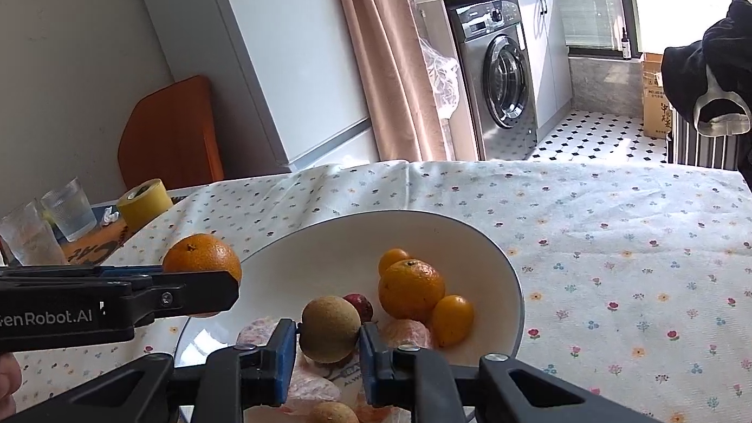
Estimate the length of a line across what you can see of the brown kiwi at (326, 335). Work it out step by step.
Physical size ≈ 2.5 cm
Edges: (320, 364), (336, 296)
Size in the image = sqrt((336 - 320)^2 + (364 - 296)^2) = 70 px
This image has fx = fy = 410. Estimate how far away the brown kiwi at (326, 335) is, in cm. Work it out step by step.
Depth = focal length * physical size / size in the image = 410 * 2.5 / 70 = 14.6 cm
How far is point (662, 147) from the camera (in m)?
1.553
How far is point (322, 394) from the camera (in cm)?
20.2
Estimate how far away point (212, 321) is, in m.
0.264
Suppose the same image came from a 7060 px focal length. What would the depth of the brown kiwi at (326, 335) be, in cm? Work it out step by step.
Depth = focal length * physical size / size in the image = 7060 * 2.5 / 70 = 252.1 cm
